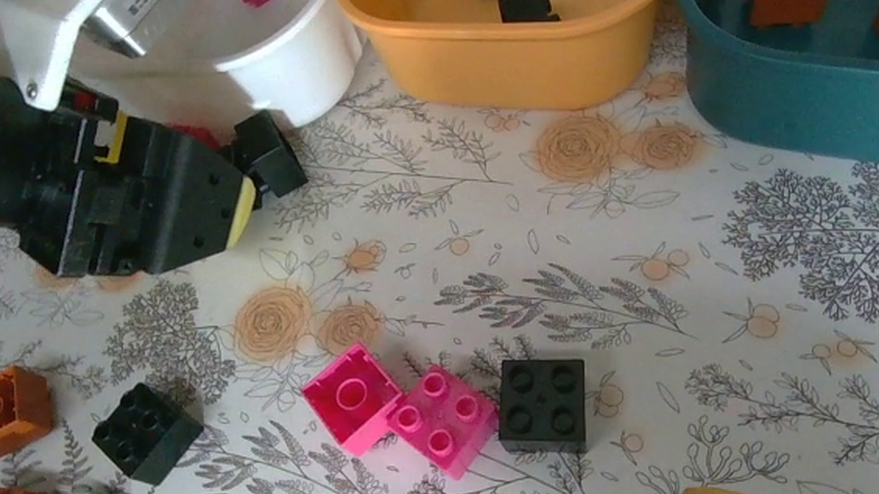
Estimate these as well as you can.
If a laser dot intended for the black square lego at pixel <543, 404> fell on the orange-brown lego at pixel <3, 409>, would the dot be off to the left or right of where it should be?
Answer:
left
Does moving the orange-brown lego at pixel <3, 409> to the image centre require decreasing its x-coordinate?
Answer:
no
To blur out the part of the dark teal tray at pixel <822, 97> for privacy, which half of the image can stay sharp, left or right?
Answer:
left
